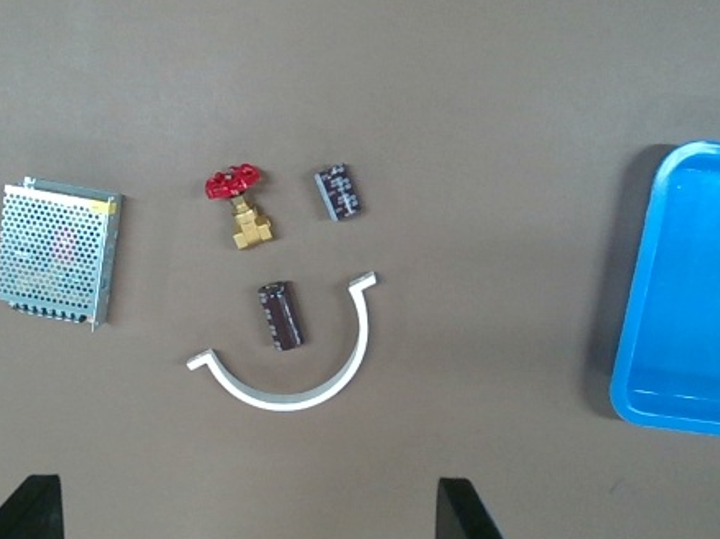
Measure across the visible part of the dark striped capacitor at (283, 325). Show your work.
Real size ≈ 6.4 cm
Edge pixels: (272, 284), (290, 349)
Size in the image = √((290 − 272)² + (349 − 284)²) = 67 px
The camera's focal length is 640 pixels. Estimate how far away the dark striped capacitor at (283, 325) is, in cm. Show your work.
Distance from the camera = focal length × real size / size in the image = 640 × 6.4 / 67 = 61.1 cm
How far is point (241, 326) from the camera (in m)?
0.630
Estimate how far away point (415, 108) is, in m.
0.585
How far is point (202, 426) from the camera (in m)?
0.651
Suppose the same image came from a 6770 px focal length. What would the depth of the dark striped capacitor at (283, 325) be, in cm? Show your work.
Distance from the camera = focal length × real size / size in the image = 6770 × 6.4 / 67 = 646.7 cm
